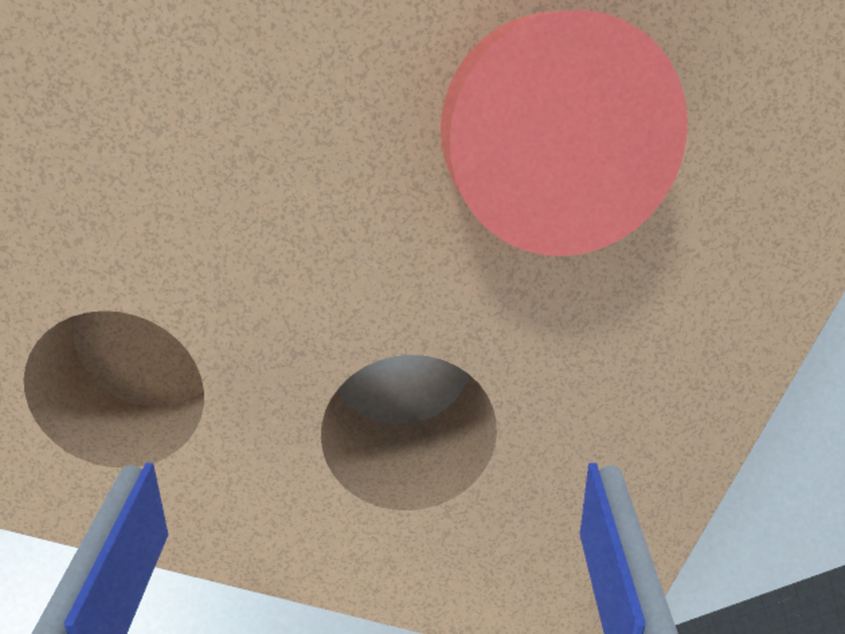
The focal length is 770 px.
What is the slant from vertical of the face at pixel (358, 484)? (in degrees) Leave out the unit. 0
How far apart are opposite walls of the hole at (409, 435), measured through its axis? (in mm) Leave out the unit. 43
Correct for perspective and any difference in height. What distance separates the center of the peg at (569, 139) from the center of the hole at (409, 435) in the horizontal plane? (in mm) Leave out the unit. 78
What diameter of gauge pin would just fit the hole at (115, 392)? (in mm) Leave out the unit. 40
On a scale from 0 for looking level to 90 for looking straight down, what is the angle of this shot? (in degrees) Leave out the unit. 69
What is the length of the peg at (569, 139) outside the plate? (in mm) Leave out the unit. 19
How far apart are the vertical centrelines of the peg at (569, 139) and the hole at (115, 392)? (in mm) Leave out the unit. 113
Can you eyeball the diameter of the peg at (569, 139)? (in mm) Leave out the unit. 46
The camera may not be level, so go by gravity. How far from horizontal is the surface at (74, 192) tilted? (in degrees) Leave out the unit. 0
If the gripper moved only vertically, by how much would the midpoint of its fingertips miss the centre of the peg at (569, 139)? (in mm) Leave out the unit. 73
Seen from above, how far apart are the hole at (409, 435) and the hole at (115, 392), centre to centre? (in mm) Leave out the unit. 69
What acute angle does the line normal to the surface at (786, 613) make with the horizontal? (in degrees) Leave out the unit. 90
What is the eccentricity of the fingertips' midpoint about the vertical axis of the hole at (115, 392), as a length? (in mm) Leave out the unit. 58
